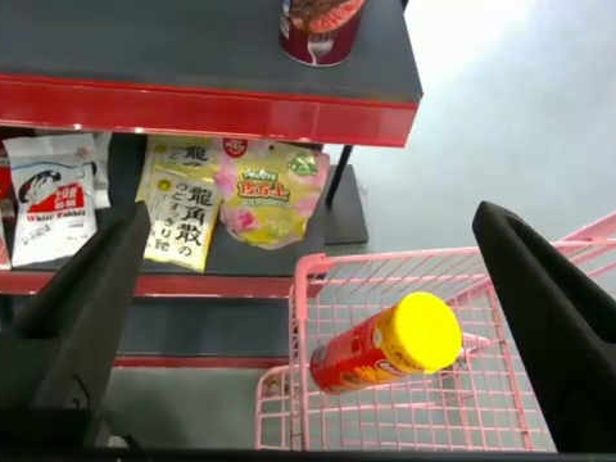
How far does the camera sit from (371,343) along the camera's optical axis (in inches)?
16.13

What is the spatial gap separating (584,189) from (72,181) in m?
1.779

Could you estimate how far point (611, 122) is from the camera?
190.4 cm

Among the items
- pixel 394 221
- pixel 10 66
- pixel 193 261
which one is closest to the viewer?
pixel 10 66

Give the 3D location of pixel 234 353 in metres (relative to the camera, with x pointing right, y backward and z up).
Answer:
(-0.182, -1.017, -0.302)

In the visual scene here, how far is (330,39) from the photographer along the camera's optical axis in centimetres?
33.1

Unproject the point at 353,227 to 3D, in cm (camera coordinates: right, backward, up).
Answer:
(14.6, -139.6, 0.7)

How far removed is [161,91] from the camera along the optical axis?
32.2 cm

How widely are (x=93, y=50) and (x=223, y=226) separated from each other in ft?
1.424

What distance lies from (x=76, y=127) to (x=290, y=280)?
0.430 m

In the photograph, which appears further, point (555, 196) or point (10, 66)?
point (555, 196)

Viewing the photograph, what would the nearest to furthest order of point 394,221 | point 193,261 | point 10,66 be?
point 10,66 → point 193,261 → point 394,221

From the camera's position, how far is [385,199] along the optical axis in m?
1.530

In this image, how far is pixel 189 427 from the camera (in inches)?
41.09

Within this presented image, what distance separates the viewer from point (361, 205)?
56.58 inches

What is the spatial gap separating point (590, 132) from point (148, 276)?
192.5 cm

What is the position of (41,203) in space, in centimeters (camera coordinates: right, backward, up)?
(-43.8, -65.9, 4.5)

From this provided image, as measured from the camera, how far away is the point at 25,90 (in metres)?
0.308

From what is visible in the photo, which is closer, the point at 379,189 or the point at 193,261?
the point at 193,261

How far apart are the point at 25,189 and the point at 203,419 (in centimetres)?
70.8

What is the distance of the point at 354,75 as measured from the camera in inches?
13.94

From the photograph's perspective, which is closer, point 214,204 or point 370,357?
point 370,357

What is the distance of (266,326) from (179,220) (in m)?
0.448
